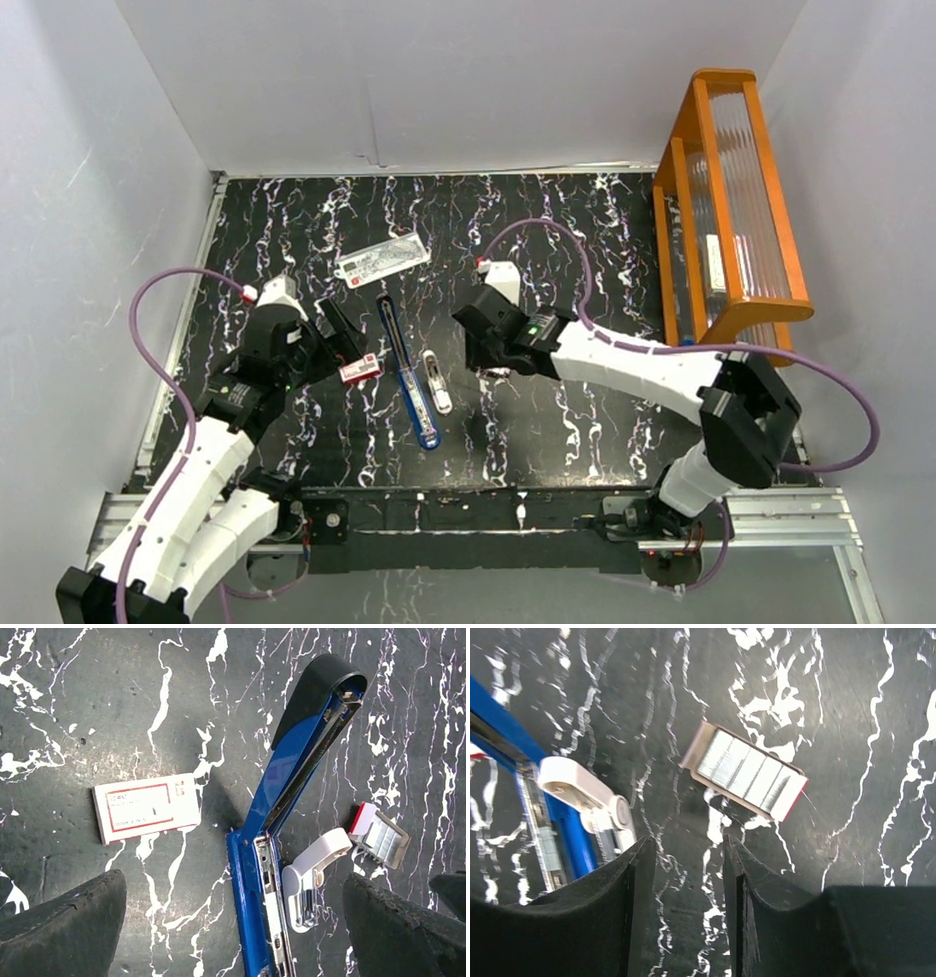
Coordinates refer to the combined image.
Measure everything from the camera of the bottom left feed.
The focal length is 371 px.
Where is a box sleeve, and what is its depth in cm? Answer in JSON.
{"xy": [147, 809], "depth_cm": 25.1}
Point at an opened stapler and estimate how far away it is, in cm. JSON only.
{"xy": [285, 782], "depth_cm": 22.5}
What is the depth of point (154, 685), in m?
0.262
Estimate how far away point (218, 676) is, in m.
0.285
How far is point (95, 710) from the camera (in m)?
0.244
